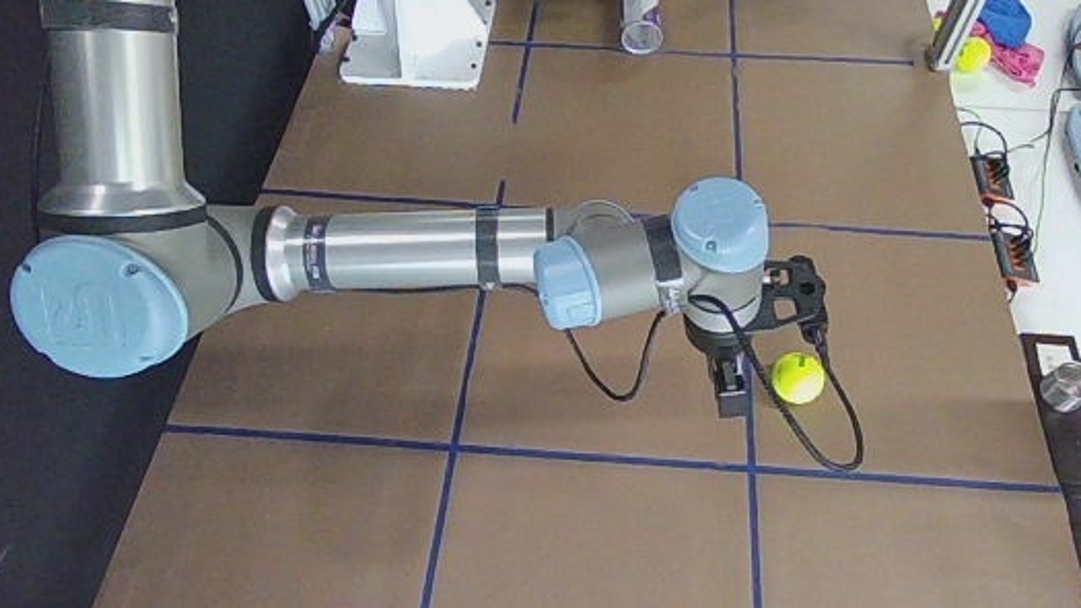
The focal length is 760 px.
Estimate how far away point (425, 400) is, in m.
1.059
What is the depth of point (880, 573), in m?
0.931
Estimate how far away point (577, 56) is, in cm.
145.9
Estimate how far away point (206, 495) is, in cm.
98.5
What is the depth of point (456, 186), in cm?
127.3
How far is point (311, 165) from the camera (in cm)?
129.9
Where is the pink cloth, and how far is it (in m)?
(1024, 62), 1.571 m
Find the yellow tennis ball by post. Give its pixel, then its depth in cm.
(974, 52), 155.2 cm
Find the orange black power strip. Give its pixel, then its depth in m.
(1014, 246), 1.286 m
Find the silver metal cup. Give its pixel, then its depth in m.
(1065, 386), 1.080 m
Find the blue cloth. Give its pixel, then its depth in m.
(1005, 17), 1.658 m
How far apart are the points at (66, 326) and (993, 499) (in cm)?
103.3
